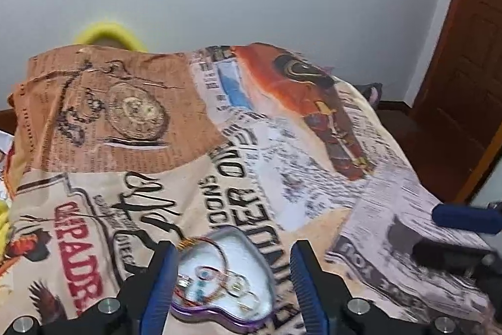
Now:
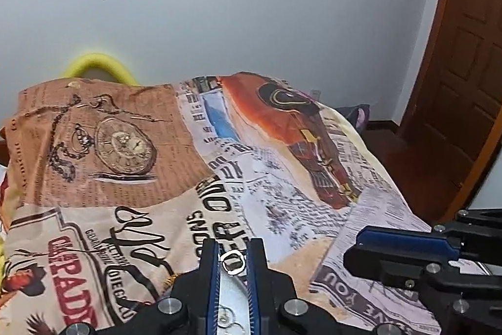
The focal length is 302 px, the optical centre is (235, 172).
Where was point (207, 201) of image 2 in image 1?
[221, 166]
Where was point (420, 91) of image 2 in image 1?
[433, 75]
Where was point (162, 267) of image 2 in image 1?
[172, 231]
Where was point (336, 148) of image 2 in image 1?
[351, 122]
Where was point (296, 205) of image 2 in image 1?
[312, 174]
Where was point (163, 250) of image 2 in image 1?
[174, 215]
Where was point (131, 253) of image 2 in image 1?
[141, 218]
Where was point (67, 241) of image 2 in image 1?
[75, 206]
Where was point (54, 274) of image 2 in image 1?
[60, 238]
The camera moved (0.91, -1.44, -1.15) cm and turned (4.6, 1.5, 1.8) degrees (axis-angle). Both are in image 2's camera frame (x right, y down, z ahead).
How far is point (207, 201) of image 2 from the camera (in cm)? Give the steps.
In image 1: (221, 166)
Lens distortion: small
With the camera's turn undone = (221, 166) rotated by (-4.6, -1.5, -1.8) degrees = (213, 191)
Shift in y = 191 - 201 = -10 px
Pixels from centre = 191 - 172 = 19 px
Depth = (focal length × move down - pixels from centre × move ahead) / shift = (302 × (-1.44) - 19 × (-1.15)) / (-10) = (-434.88 - (-21.85)) / (-10) = -413.03 / (-10) = 41.3 cm
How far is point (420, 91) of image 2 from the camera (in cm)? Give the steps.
In image 1: (433, 75)
Lens distortion: too large to triangulate
Depth ≈ 180.1 cm
